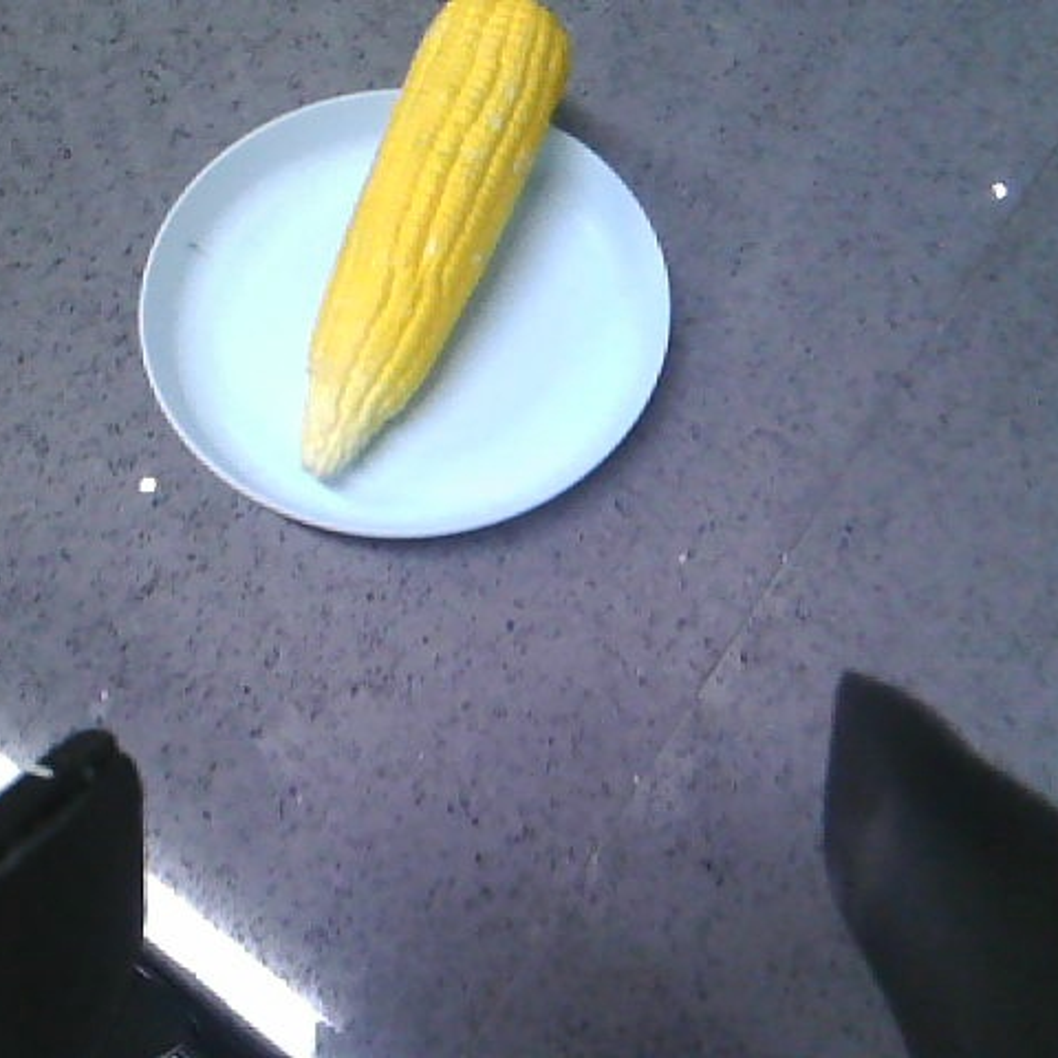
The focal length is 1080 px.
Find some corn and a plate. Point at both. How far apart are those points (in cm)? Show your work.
Corn: pixel (486, 82), depth ≈ 36.0 cm
Plate: pixel (545, 375), depth ≈ 38.6 cm
Offset across the image ≈ 9.6 cm
Depth offset = 38.6 − 36.0 = 2.6 cm
Distance = √(offset across the image² + depth offset²) = √(9.6² + 2.6²) = 9.9 cm
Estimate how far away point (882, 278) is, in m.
0.408
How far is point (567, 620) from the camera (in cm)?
35.5
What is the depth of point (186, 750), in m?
0.337
